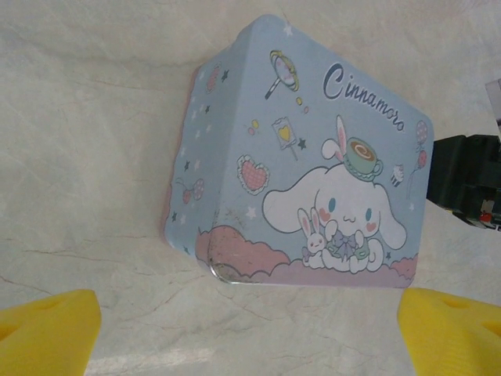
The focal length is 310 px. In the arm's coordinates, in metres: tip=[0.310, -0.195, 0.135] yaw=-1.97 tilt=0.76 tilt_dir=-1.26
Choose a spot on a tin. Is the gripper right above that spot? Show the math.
Tin: pixel (304, 156)
Where the gripper would land: (136, 250)
Error right in the picture ≈ 0.064 m
Error up in the picture ≈ 0.052 m
Picture right, in the arm's axes = (cos(yaw), sin(yaw)) = (cos(-1.97), sin(-1.97)) = (-0.389, -0.921)
Picture up, in the arm's axes = (-sin(yaw), cos(yaw)) = (0.921, -0.389)
Move = error right × picture right + error up × picture up = 0.064 × (-0.389, -0.921) + 0.052 × (0.921, -0.389) = (0.023, -0.079) m
New position = tip + move = (0.310, -0.195) + (0.023, -0.079) = (0.333, -0.274) m
Length of the move = √(0.023² + (-0.079)²) = 0.082 m
Lined up (within 0.02 m)? 0.082 ≥ 0.02, so no
